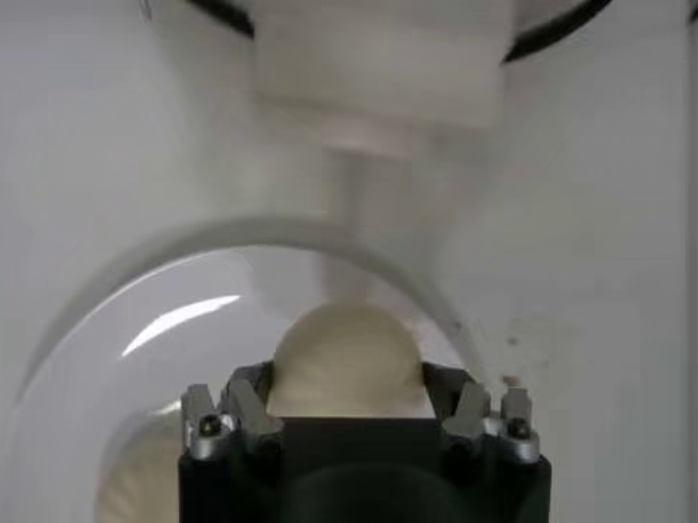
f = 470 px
From the look of it, the plate at 80,370 is 310 millimetres from the camera.
Taking the surface at 88,374 as the reference, the surface at 522,87 is farther away by 89 millimetres.
The distance between the lens and the surface at 471,220 is 386 millimetres.
distance from the surface at 228,341 to the plate at 80,370 is roughly 102 millimetres
Looking through the camera, the surface at 228,341 is about 334 millimetres away.
